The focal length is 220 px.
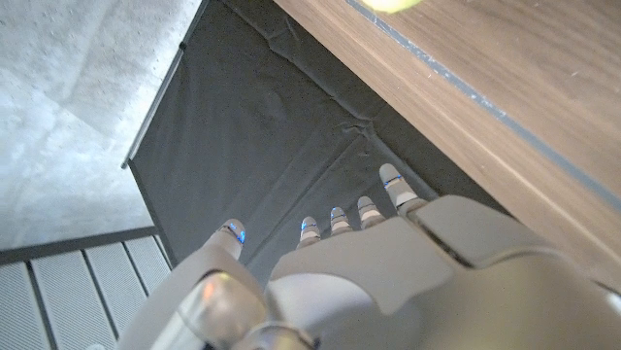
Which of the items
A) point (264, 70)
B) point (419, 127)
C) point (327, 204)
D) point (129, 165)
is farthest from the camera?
point (129, 165)

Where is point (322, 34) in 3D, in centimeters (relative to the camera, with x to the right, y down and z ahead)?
(4.1, -32.5, 52.3)

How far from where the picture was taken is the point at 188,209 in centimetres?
79.3

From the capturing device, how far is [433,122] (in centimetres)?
39.8

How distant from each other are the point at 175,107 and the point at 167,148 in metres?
0.154

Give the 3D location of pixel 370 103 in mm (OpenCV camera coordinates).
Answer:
(161, -178, 541)

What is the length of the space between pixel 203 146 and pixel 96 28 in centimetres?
54.5

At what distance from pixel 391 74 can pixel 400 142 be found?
0.566 ft

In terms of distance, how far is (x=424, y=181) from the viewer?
1.595 ft

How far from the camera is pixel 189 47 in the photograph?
0.851 m

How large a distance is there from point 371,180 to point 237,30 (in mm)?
658

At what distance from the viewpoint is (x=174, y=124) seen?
0.863 m

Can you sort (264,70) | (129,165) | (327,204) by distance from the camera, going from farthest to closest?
(129,165) → (264,70) → (327,204)

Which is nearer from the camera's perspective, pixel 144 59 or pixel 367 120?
pixel 367 120

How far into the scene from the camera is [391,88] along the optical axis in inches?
17.17

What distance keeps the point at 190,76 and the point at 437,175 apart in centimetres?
89.6

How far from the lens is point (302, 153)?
1.999ft

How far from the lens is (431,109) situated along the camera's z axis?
0.362 m

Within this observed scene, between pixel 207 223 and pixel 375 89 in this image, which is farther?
pixel 207 223

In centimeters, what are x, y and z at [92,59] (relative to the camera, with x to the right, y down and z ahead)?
(-82.1, -42.8, 83.2)

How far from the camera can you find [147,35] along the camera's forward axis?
85.8 cm

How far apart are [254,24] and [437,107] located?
646 millimetres

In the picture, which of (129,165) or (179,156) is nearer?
(179,156)
